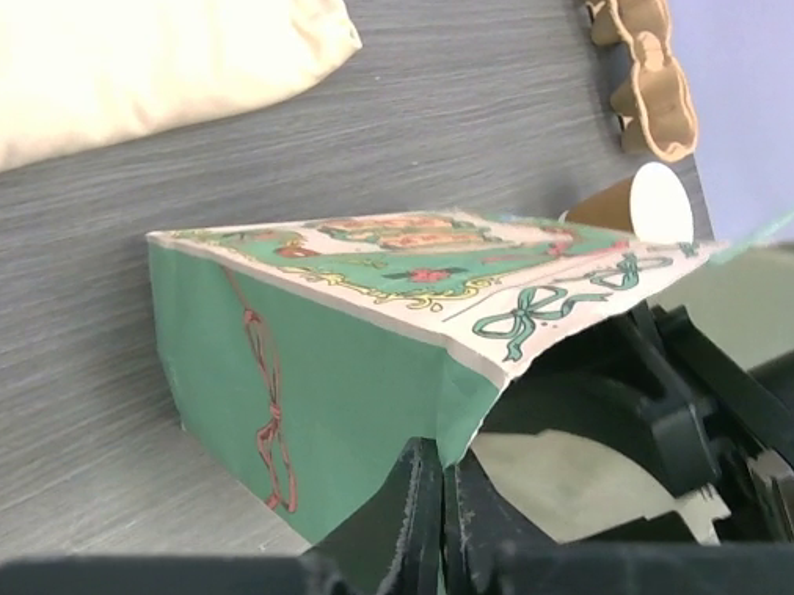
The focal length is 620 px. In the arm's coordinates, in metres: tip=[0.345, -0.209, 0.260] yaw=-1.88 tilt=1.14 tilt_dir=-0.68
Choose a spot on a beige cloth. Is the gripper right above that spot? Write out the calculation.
Beige cloth: at (55, 76)
Going straight down, the gripper lands at: (342, 454)
Error right in the image ≈ -0.070 m
Error up in the image ≈ 0.181 m
Image right, in the arm's axes = (cos(yaw), sin(yaw)) = (cos(-1.88), sin(-1.88)) = (-0.304, -0.953)
Image up, in the arm's axes = (-sin(yaw), cos(yaw)) = (0.953, -0.304)
Move = error right × image right + error up × image up = -0.070 × (-0.304, -0.953) + 0.181 × (0.953, -0.304) = (0.194, 0.012) m
New position = tip + move = (0.345, -0.209) + (0.194, 0.012) = (0.539, -0.197) m
Length of the move = √(0.194² + 0.012²) = 0.194 m
Lined up (within 0.02 m)? 0.194 ≥ 0.02, so no
